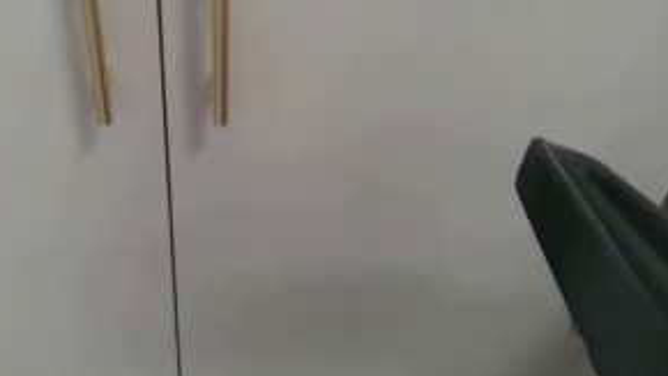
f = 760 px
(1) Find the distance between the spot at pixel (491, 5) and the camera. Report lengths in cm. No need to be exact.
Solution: 51
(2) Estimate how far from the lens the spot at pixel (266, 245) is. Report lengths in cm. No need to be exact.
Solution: 63
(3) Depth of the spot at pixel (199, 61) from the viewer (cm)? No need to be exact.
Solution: 50
